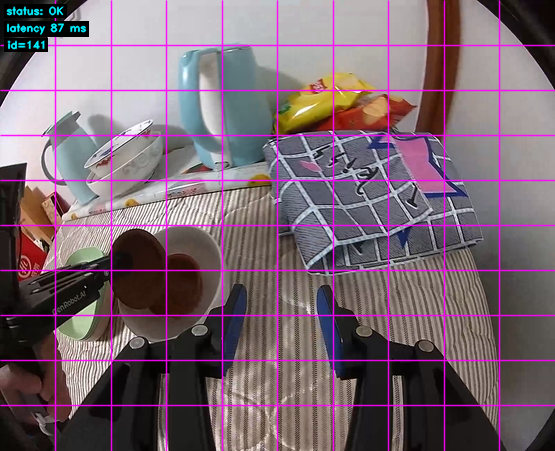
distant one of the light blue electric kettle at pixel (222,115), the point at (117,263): light blue electric kettle at pixel (222,115)
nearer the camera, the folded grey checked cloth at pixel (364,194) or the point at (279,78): folded grey checked cloth at pixel (364,194)
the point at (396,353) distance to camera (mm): 66
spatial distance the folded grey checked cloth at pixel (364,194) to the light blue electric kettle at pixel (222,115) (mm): 221
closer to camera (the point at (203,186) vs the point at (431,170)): point at (431,170)
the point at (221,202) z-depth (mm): 305
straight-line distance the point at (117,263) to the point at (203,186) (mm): 188
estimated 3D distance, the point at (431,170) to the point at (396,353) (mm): 259
